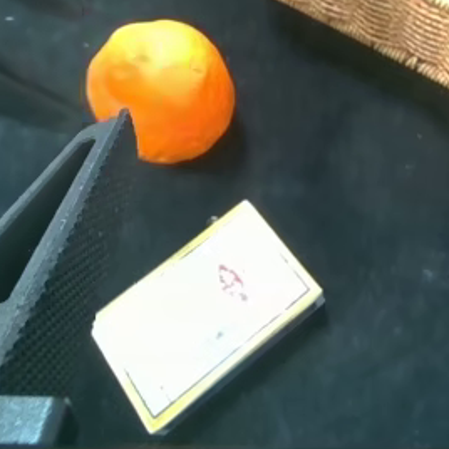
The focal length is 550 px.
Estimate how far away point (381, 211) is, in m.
0.283
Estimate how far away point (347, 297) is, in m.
0.266
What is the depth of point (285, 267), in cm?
25.9
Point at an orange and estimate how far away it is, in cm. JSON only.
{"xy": [156, 69], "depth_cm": 25.8}
